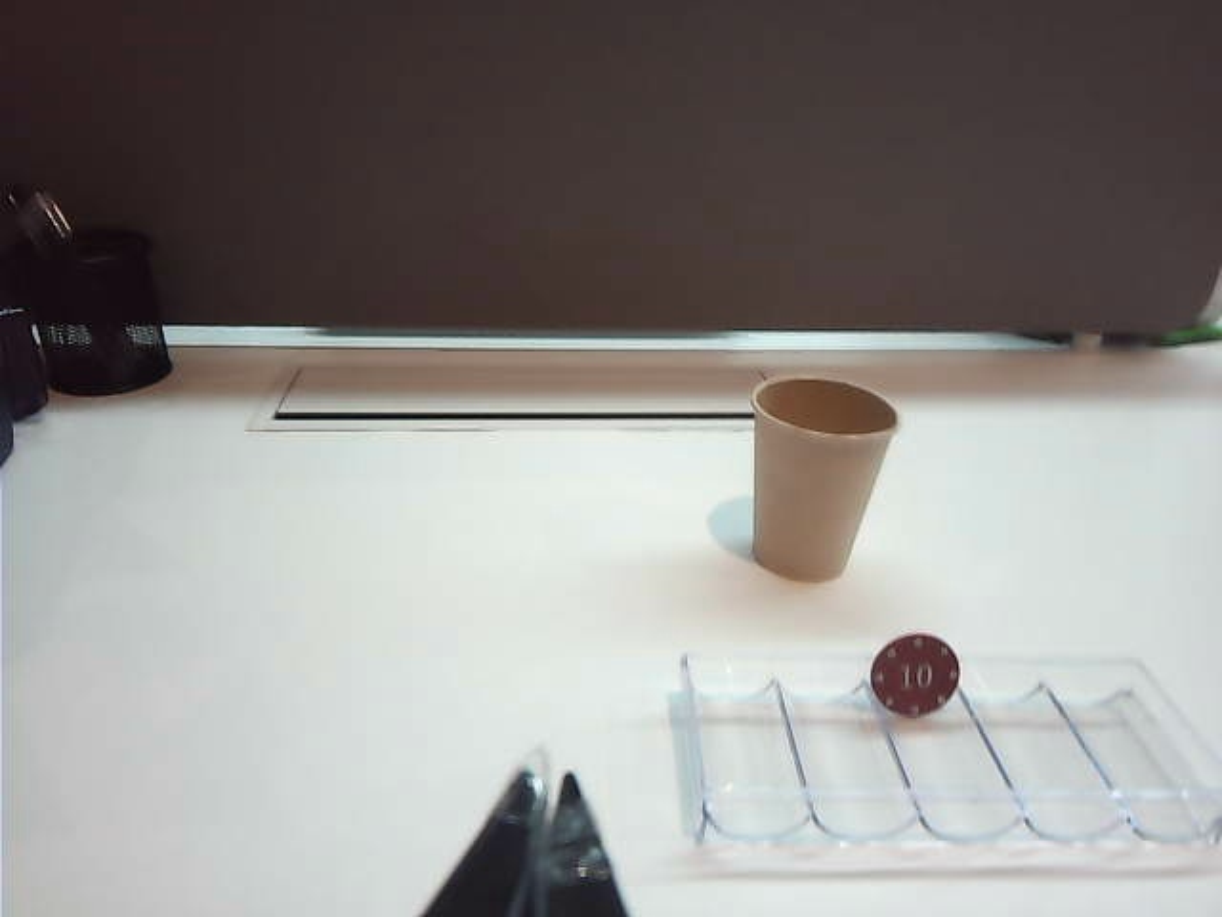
**With image rows numbered from the top starting at zero, is the row number of the red chip near <913, 673> smaller than that of the tan paper cup?**
no

**If the photo were rotated a quarter turn clockwise, would the tray near <1062, 753> end up nearer the top or bottom?**
bottom

